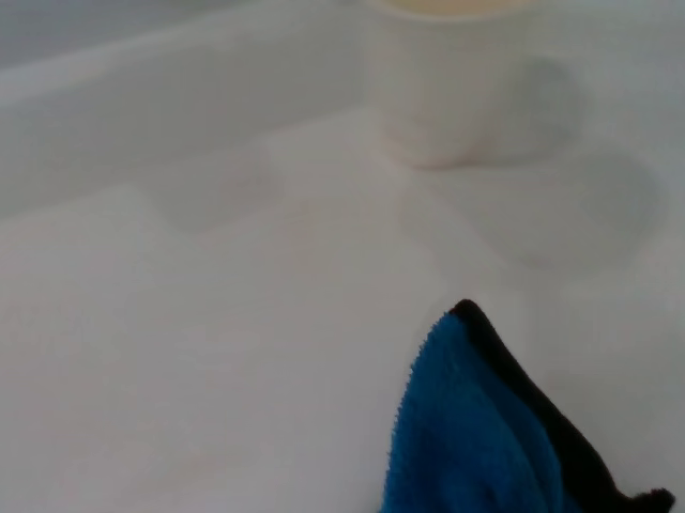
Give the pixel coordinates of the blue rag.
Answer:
[471,438]

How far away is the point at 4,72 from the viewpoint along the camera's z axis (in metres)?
0.33

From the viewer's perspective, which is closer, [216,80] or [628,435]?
[628,435]

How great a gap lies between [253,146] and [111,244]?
7.5 cm

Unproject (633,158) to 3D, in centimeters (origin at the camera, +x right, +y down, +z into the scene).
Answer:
(12.2, -4.3, 28.3)

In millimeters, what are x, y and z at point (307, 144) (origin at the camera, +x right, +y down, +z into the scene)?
(-19, -52, 296)

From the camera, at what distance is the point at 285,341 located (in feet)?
0.80

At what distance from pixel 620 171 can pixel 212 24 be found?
21.6 centimetres

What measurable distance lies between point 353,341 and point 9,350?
0.13 meters

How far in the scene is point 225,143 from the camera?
29.9cm

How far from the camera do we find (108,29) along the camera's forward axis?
0.34m

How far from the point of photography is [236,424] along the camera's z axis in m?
0.23

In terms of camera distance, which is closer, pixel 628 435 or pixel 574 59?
pixel 628 435

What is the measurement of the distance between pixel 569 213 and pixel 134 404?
18.6 cm

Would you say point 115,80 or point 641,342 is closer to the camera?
point 641,342

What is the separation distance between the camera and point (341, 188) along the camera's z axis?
0.924 feet

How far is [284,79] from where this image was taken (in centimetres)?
31.9

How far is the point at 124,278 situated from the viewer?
0.26 m
